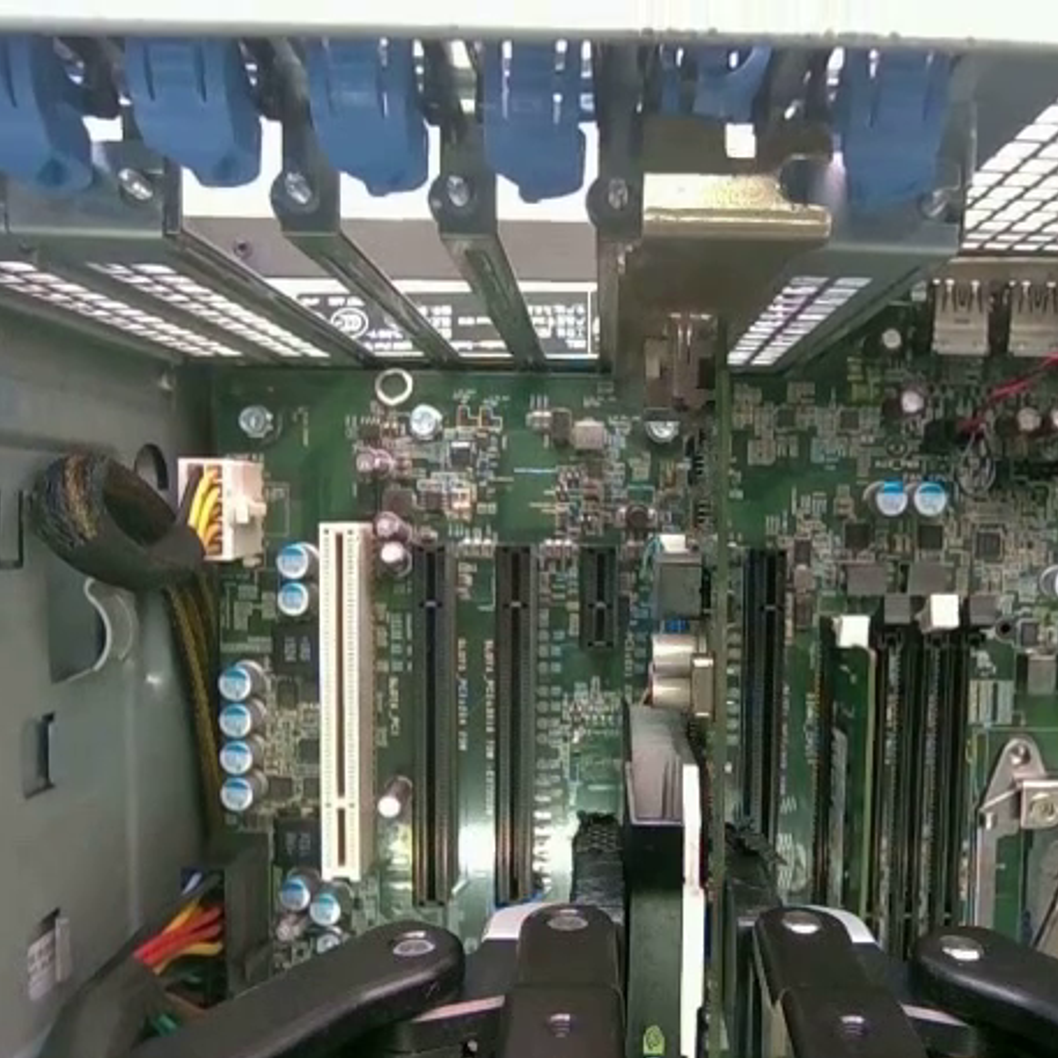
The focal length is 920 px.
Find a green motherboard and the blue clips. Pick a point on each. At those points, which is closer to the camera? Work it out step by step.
Green motherboard: pixel (510, 466), depth ≈ 22.7 cm
Blue clips: pixel (369, 105), depth ≈ 10.2 cm
Depths: 10.2 < 22.7
Closer: blue clips
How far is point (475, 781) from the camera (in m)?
0.230
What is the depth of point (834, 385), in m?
0.227
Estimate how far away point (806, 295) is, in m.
0.144
